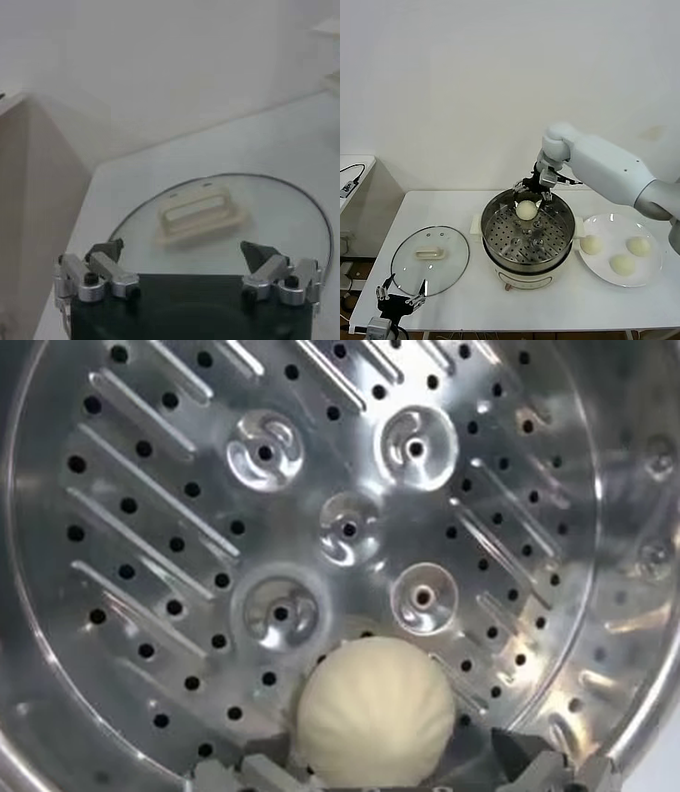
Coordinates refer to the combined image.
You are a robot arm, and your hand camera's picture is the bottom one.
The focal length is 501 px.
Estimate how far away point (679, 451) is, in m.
0.22
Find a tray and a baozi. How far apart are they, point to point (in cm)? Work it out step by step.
Tray: pixel (340, 522), depth ≈ 23.5 cm
Baozi: pixel (375, 711), depth ≈ 23.7 cm
Gap in the image plane ≈ 9.1 cm
Depth gap = 23.7 - 23.5 = 0.2 cm
Total distance = √(gap in the image plane² + depth gap²) = √(9.1² + 0.2²) = 9.1 cm
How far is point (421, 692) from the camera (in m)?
0.24
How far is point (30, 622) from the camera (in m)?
0.20
